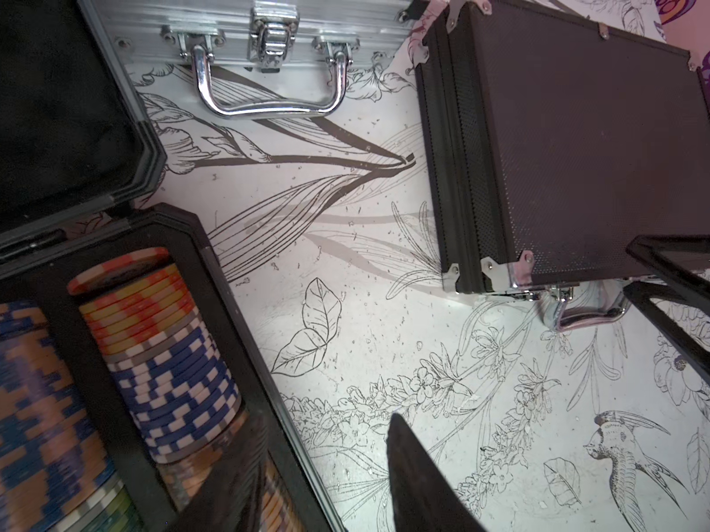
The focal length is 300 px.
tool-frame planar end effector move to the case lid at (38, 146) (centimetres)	12.1 left, then 7.1 up
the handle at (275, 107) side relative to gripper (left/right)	left
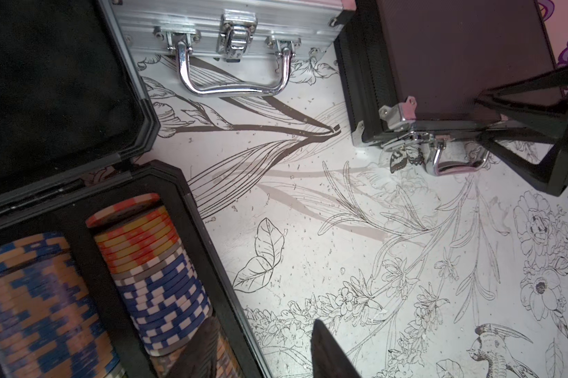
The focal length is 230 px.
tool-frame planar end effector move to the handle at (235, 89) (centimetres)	2.7 left, then 7.8 up
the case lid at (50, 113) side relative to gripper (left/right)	left
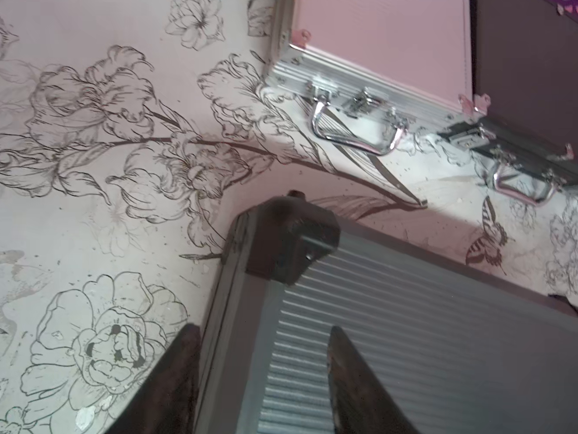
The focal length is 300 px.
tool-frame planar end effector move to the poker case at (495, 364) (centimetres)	16.3 right, then 11.7 down
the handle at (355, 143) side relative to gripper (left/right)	right
